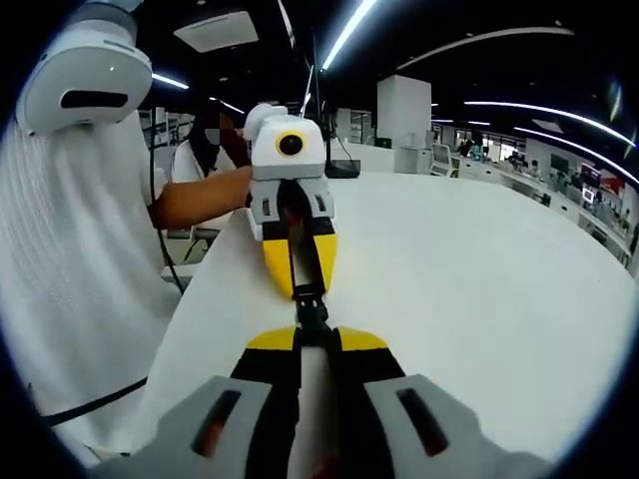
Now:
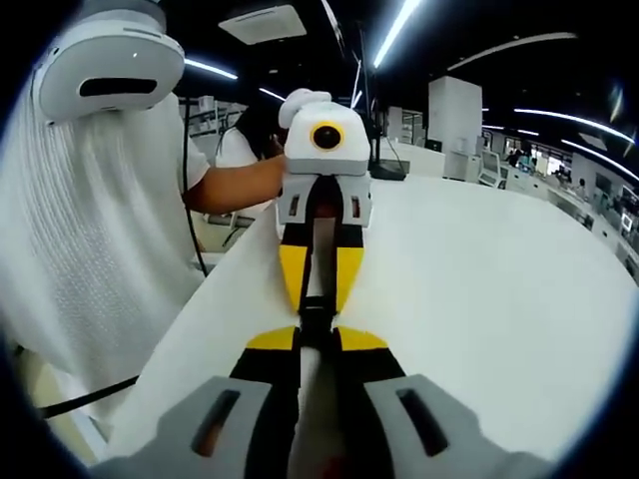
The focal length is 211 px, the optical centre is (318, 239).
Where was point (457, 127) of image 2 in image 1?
[407, 123]
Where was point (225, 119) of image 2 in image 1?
[175, 131]
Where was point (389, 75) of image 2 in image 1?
[339, 77]
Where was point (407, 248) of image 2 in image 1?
[369, 237]
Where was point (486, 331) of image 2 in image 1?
[454, 297]
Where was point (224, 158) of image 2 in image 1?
[177, 172]
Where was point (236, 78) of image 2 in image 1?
[187, 88]
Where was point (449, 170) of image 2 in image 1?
[400, 164]
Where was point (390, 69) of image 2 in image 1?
[340, 71]
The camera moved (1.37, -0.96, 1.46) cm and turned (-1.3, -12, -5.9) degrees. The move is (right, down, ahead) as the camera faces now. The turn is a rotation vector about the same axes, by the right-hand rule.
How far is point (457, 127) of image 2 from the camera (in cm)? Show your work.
In image 1: (407, 123)
Lens distortion: too large to triangulate
Estimated depth ≈ 327.3 cm
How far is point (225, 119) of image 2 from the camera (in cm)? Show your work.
In image 1: (175, 131)
Lens distortion: too large to triangulate
Estimated depth ≈ 456.1 cm
